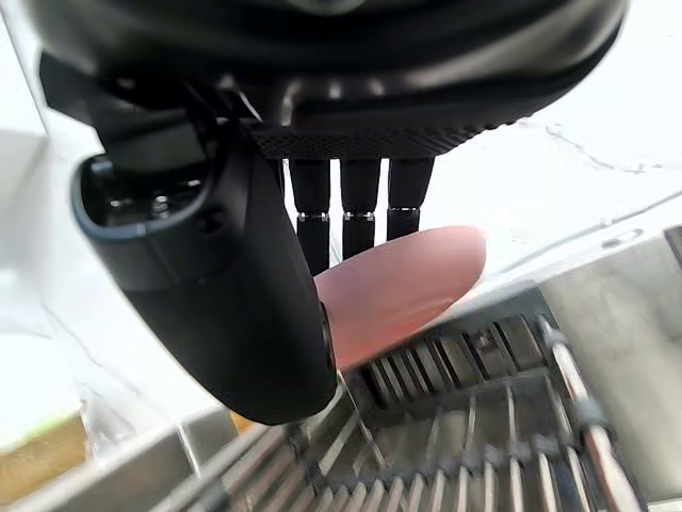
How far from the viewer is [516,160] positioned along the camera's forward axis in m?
0.389

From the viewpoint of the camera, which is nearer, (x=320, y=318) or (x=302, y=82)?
(x=302, y=82)

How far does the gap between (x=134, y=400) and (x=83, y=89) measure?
0.977 m

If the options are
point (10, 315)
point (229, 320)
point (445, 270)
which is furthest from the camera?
point (10, 315)

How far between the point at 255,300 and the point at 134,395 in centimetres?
95.7

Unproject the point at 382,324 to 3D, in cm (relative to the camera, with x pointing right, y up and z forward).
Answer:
(1.3, -2.5, 12.1)

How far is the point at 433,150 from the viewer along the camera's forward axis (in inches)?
2.90

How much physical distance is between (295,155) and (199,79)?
0.026 meters

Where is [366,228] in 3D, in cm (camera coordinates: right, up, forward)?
(0.9, 1.4, 14.9)

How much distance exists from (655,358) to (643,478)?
0.093 meters

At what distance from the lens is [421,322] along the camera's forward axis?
132 millimetres

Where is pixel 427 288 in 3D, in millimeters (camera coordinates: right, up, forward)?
(30, -11, 119)

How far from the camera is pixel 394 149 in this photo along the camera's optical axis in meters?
0.071

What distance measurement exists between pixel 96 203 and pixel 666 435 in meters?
0.347

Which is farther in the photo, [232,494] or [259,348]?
[232,494]

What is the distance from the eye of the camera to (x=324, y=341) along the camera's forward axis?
7.9 cm

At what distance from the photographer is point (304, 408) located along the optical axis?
0.259 feet

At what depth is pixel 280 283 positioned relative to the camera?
0.064 m

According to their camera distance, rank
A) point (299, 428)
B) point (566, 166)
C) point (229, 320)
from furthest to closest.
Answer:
point (566, 166), point (299, 428), point (229, 320)

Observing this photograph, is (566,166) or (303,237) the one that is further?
(566,166)

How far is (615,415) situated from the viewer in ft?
0.771

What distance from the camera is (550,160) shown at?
0.374 metres
